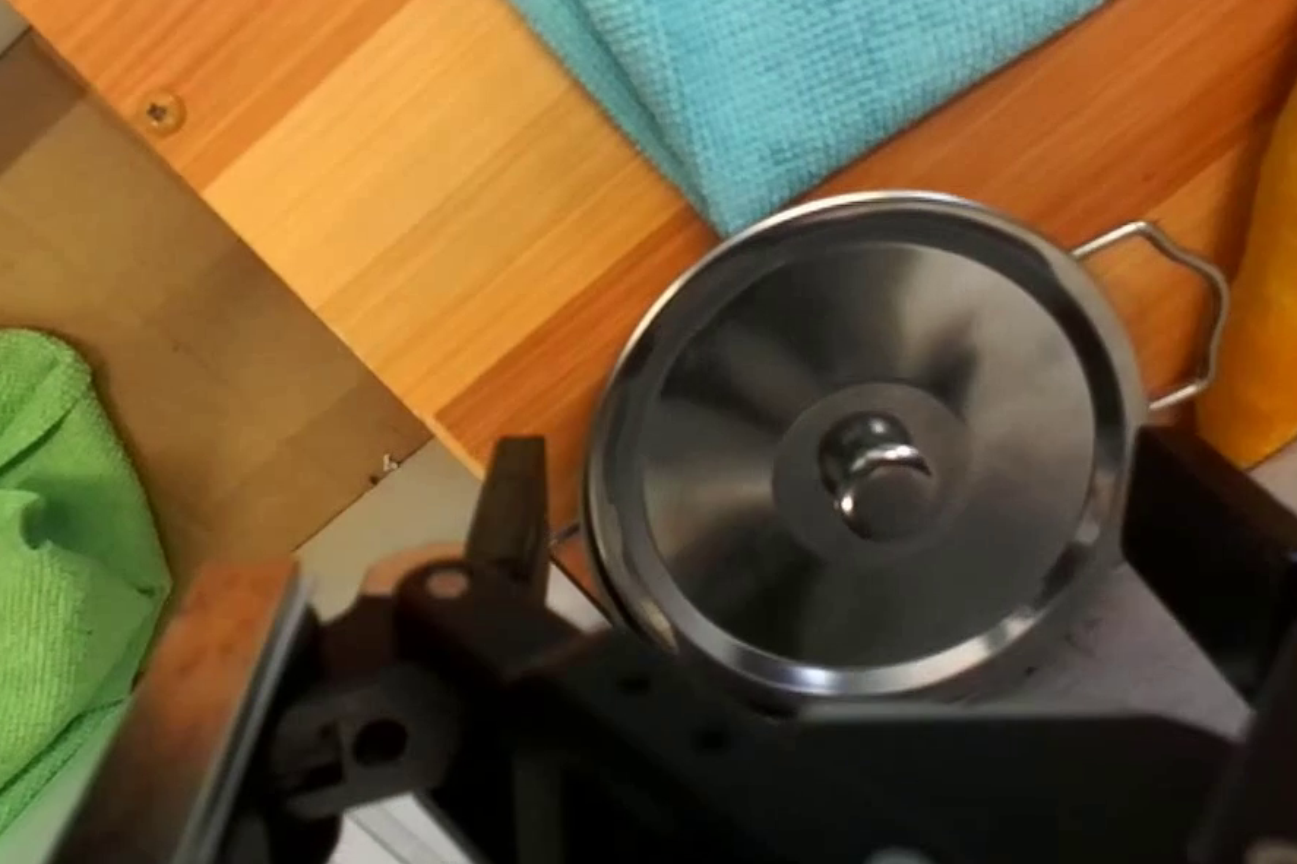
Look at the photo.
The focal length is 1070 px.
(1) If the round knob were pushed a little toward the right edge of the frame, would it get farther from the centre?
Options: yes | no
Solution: yes
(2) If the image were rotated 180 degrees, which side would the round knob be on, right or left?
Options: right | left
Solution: left
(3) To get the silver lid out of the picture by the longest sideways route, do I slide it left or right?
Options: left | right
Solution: left
